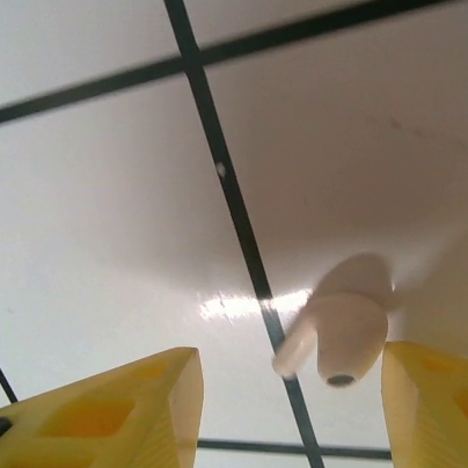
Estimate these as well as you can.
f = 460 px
* **the whitish-beige earbud range from camera:** 94mm.
* **width of the whitish-beige earbud in scene:** 20mm.
